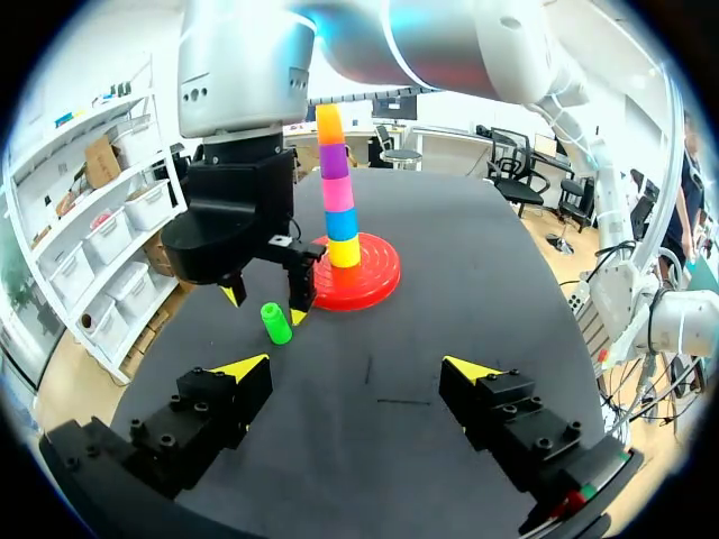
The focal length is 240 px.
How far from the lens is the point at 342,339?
294 mm

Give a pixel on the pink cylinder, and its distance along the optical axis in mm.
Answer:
[336, 193], 290 mm

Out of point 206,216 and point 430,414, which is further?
point 430,414

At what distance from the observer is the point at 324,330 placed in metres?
0.30

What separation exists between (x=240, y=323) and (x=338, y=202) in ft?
0.75

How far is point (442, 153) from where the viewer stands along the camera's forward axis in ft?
7.70

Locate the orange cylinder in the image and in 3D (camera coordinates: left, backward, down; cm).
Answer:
[329,122], at (4.7, -23.5, -17.8)

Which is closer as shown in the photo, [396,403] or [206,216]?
[206,216]

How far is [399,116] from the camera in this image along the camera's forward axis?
6.661 ft

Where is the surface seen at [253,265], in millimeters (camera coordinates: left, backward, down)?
(229, -427, -17)

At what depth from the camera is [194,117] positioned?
0.271 ft

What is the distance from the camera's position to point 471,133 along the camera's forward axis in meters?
2.13

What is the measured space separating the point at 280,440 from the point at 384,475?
0.11 m

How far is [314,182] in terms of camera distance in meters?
0.83

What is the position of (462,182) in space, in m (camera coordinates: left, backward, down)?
(-0.358, -0.817, -0.355)

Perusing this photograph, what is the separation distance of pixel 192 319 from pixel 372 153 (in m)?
2.27

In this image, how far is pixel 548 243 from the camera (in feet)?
6.08

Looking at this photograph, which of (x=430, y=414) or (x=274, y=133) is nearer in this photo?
(x=274, y=133)

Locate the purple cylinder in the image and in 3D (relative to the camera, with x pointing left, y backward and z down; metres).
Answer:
(334, 162), at (0.043, -0.265, -0.137)
